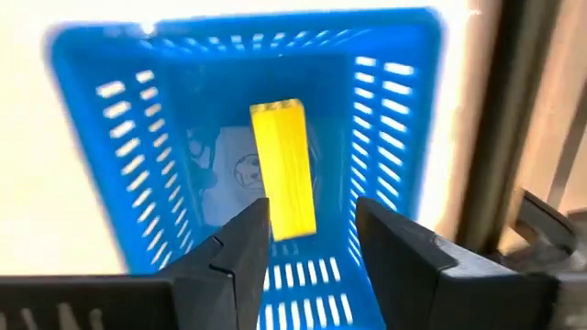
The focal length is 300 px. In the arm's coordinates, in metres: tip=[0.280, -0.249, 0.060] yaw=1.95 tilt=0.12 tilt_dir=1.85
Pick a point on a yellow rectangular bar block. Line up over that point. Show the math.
Yellow rectangular bar block: at (283, 170)
Spot straight below the gripper: (304, 170)
Error right in the picture ≈ -0.009 m
Error up in the picture ≈ 0.001 m
Picture right, in the arm's axes = (cos(yaw), sin(yaw)) = (cos(1.95), sin(1.95)) = (-0.370, 0.929)
Picture up, in the arm's axes = (-sin(yaw), cos(yaw)) = (-0.929, -0.370)
Move = error right × picture right + error up × picture up = -0.009 × (-0.370, 0.929) + 0.001 × (-0.929, -0.370) = (0.002, -0.009) m
New position = tip + move = (0.280, -0.249) + (0.002, -0.009) = (0.282, -0.258) m
Length of the move = √(0.002² + (-0.009)²) = 0.009 m
Lined up before moving (within 0.02 m)? 0.009 < 0.02, so yes
